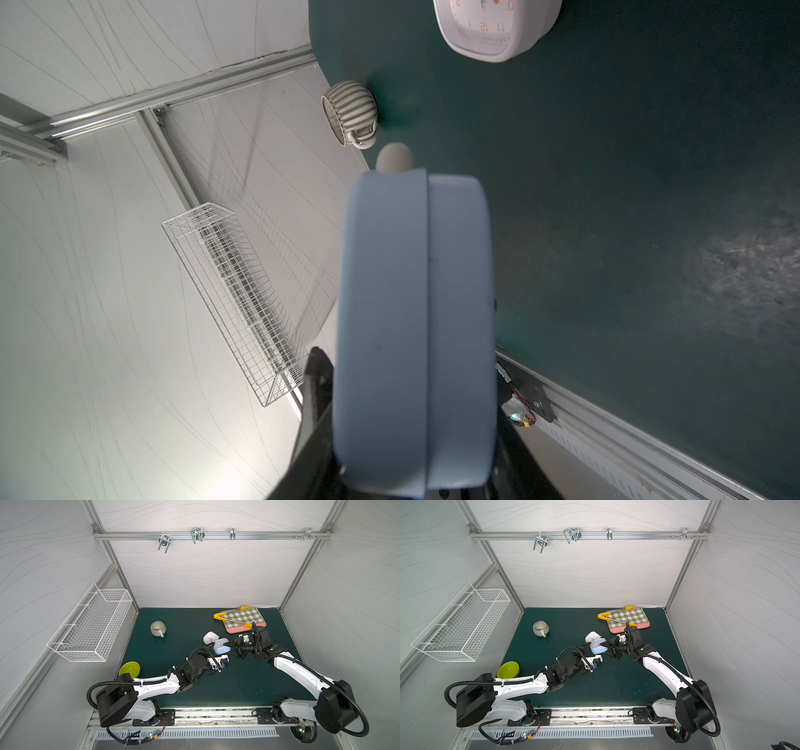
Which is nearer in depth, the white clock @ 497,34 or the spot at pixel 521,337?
The white clock @ 497,34.
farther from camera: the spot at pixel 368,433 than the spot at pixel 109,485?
No.
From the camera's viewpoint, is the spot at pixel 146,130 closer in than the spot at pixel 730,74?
No.
